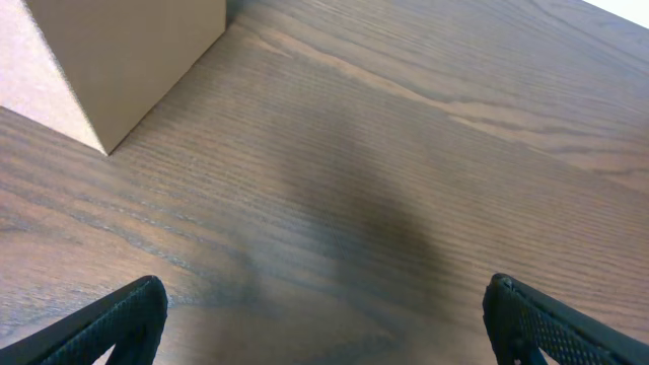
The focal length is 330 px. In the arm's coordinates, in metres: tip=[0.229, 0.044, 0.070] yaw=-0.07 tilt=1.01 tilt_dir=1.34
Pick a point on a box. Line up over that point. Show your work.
Box: at (97, 55)
Going straight down, the gripper lands at: (280, 335)
Offset right in the image ≈ -0.097 m
Offset up in the image ≈ 0.100 m
Image right, in the arm's axes = (cos(yaw), sin(yaw)) = (cos(-0.07), sin(-0.07)) = (0.998, -0.070)
Image up, in the arm's axes = (-sin(yaw), cos(yaw)) = (0.070, 0.998)
Move = offset right · image right + offset up · image up = -0.097 · (0.998, -0.070) + 0.100 · (0.070, 0.998) = (-0.090, 0.107) m
New position = tip + move = (0.229, 0.044) + (-0.090, 0.107) = (0.139, 0.151) m
Length of the move = √((-0.090)² + 0.107²) = 0.140 m
Lined up before the move (within 0.02 m)? 0.140 ≥ 0.02, so no
